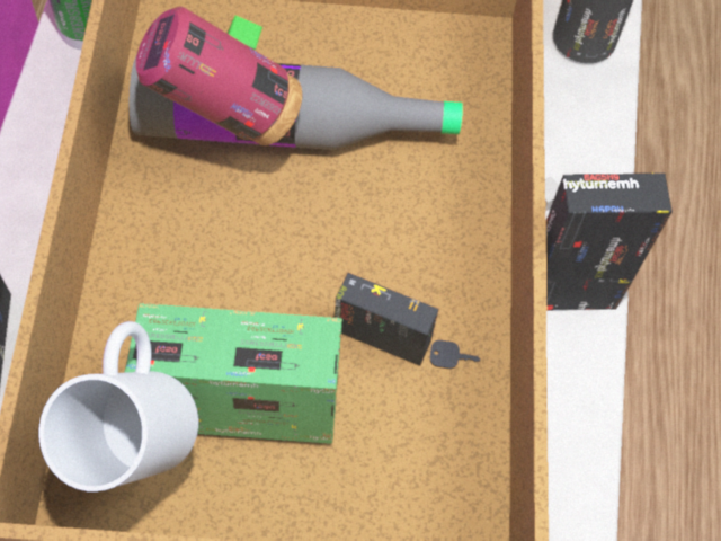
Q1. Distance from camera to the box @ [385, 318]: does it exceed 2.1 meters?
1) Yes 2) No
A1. 2

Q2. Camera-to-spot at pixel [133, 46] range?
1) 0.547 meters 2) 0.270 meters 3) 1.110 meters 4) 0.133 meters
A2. 3

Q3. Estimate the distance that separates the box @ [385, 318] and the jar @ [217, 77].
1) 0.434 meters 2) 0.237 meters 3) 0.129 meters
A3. 2

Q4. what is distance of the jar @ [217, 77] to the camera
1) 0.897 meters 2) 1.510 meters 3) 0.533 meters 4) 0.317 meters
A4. 1

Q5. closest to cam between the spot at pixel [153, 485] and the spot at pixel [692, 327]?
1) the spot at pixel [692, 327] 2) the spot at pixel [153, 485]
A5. 2

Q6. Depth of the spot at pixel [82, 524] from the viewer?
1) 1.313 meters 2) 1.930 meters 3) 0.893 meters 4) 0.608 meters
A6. 3

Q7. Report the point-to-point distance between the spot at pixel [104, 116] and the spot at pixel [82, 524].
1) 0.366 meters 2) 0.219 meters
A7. 1

